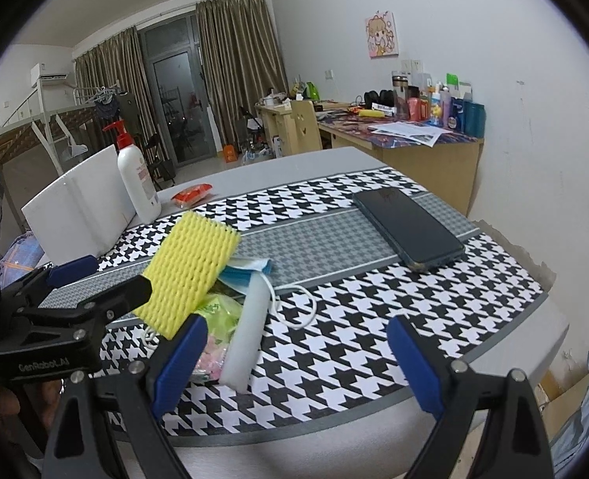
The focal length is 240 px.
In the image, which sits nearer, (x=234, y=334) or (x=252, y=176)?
(x=234, y=334)

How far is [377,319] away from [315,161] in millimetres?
399

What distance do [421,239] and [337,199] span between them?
151 mm

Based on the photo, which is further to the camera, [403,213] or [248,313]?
[403,213]

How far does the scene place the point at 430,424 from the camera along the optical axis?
102 mm

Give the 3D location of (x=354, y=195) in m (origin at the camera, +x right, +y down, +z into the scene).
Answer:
(0.084, -0.061, 0.326)

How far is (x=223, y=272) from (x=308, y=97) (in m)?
2.85

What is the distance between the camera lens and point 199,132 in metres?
3.43

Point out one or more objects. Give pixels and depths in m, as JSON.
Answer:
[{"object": "blue face mask", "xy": [243, 271], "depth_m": 0.225}]

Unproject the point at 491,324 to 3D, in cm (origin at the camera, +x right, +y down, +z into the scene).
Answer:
(17.2, 7.2, 14.7)

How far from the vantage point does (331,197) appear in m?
0.36

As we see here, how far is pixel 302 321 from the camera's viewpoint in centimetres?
19.0

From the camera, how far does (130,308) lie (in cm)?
11.1

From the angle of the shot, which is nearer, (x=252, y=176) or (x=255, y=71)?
(x=252, y=176)

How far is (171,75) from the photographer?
109.20 inches

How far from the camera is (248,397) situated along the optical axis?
140 millimetres

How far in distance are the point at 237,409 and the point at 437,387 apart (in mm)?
133

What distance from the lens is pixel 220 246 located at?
0.21 m
